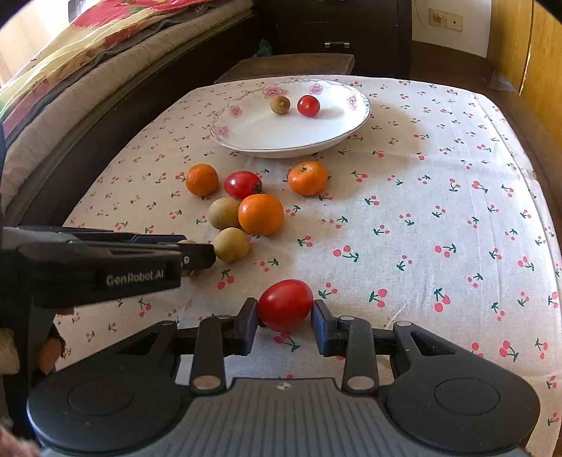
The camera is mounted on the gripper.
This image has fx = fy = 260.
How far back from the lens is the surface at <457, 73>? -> Approximately 866 millimetres.
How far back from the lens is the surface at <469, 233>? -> Approximately 178 millimetres.
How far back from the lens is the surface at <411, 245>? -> Approximately 186 millimetres.
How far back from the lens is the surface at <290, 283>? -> Approximately 140 millimetres.
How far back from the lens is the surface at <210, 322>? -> Approximately 91 millimetres.
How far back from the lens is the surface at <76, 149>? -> Approximately 310 millimetres.
